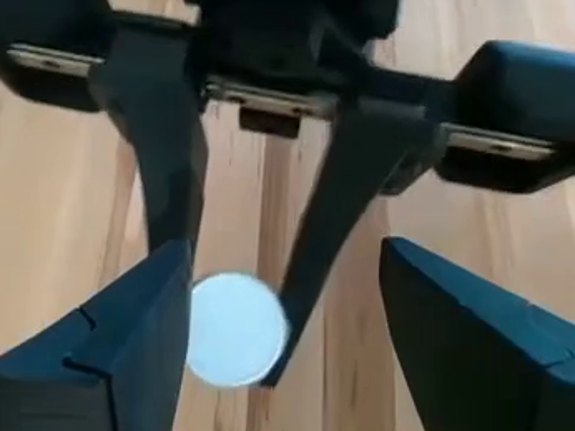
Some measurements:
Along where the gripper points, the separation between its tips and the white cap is 8 millimeters.
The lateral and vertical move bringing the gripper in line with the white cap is 12 millimeters to the left and 22 millimeters down.
